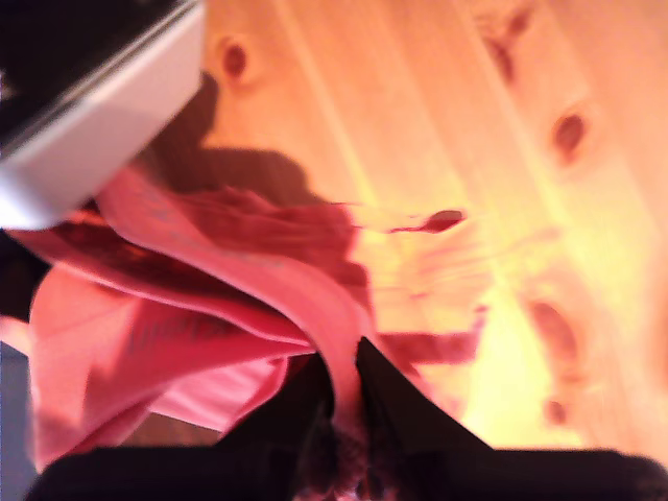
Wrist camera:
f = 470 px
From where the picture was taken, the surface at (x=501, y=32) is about 263 millimeters away.
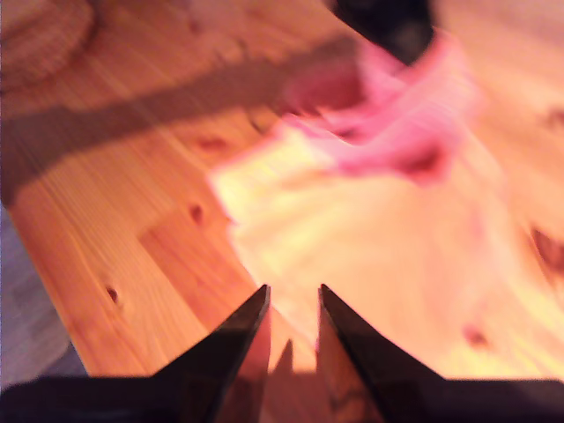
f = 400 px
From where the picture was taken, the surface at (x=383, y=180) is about 350 millimeters away.
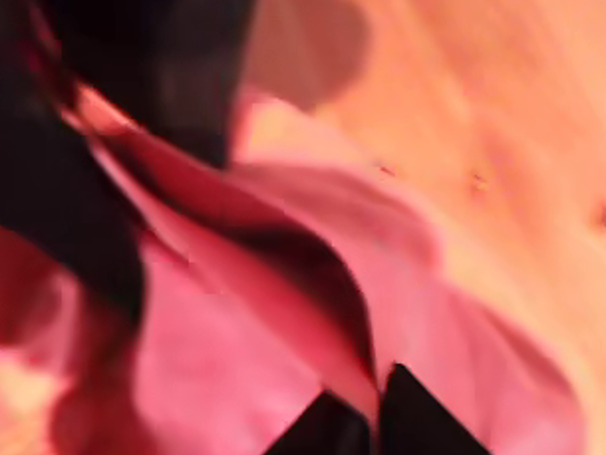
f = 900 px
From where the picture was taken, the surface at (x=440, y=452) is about 101 millimeters away.
